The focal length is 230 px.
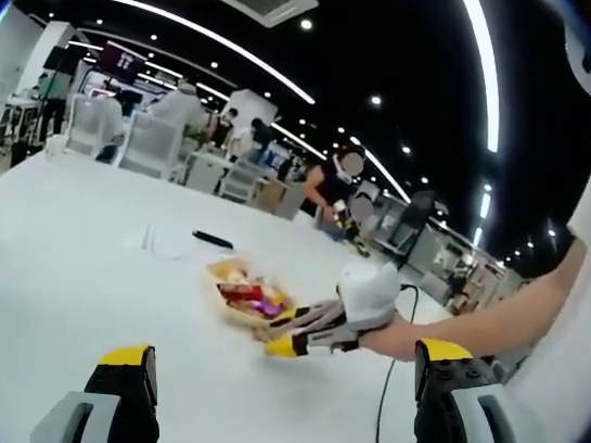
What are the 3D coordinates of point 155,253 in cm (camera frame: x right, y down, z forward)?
(-28.2, 6.1, 40.0)

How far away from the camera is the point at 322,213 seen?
1.650m

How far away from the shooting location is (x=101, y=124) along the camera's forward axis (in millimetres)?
1212

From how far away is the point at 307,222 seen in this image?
1.684 meters

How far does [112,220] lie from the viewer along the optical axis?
39.9 centimetres

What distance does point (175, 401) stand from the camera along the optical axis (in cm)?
16.4

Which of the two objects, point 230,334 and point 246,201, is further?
point 246,201

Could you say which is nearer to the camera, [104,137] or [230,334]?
[230,334]

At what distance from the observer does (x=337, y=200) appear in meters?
1.633

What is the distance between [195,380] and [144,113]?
1.709 metres

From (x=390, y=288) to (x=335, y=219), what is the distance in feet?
4.590

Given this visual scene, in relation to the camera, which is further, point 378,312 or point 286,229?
point 286,229

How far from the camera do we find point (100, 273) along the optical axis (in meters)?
0.258

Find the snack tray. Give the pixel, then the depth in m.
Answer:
[240,295], 0.396 m

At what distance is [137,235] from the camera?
1.362 ft

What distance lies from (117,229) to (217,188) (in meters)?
2.594

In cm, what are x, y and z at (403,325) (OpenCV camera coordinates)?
(14.6, 13.3, 25.8)

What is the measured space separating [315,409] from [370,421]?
4.21 inches
